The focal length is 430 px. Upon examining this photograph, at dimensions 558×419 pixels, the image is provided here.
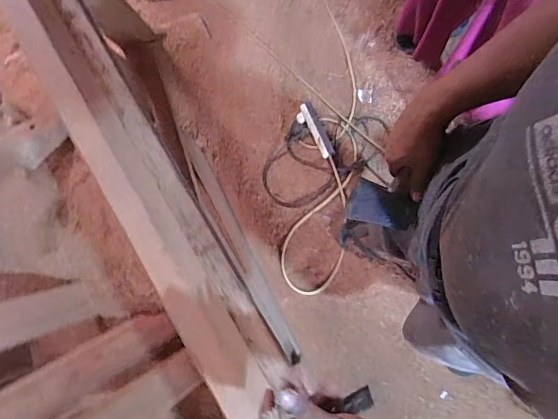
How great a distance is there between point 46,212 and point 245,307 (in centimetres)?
88.7

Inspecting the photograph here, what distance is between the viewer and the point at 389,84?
1.467 meters

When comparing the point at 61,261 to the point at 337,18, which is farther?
the point at 337,18

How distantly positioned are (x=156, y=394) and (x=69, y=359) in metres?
0.221

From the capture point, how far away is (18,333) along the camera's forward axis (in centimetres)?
98.3

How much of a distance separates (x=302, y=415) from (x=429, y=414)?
1.085m

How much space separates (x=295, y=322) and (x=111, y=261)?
22.38 inches

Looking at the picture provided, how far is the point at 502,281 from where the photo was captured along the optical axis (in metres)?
0.315

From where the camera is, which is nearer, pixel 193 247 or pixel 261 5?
pixel 193 247

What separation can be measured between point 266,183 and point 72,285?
660mm

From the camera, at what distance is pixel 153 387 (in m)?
1.072

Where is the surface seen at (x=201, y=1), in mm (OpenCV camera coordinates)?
(-276, -746, 1556)

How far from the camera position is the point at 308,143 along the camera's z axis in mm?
1464

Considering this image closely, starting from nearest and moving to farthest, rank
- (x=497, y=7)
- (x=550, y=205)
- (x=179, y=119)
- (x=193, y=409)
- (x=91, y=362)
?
(x=550, y=205)
(x=497, y=7)
(x=91, y=362)
(x=193, y=409)
(x=179, y=119)

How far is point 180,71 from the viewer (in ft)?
4.863

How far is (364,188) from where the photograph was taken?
26.33 inches

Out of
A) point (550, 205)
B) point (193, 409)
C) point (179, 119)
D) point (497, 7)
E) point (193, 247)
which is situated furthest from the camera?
point (179, 119)

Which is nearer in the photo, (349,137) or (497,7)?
(497,7)

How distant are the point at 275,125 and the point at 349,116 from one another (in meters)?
0.258

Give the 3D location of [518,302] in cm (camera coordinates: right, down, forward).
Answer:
(16.9, 6.5, 29.9)

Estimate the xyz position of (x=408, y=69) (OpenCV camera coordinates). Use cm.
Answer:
(44.9, -48.6, 148.4)

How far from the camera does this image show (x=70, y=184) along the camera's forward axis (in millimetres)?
1273

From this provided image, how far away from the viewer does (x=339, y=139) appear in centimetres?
143.7
